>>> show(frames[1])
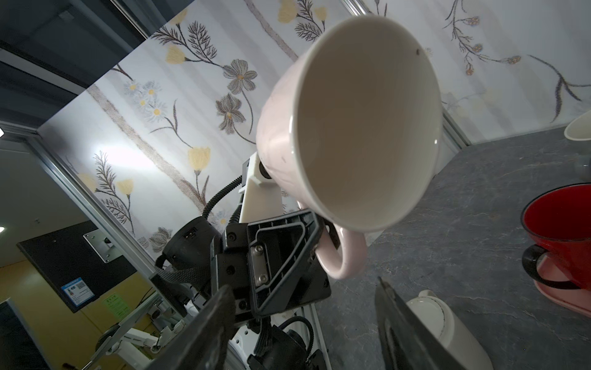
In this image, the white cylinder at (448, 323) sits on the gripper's right.
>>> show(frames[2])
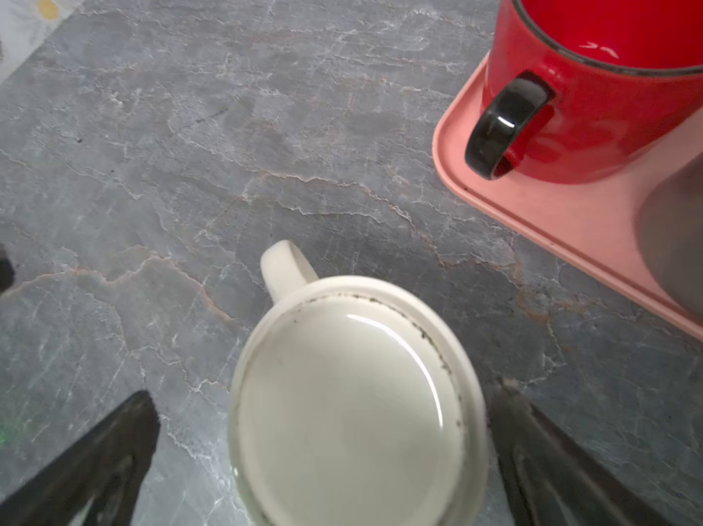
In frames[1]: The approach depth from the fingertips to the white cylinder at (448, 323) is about 3.5 inches.
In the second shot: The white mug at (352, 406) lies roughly 0.6 inches from the fingertips.
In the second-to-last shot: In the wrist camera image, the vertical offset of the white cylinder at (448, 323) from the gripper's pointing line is 6.8 inches down.
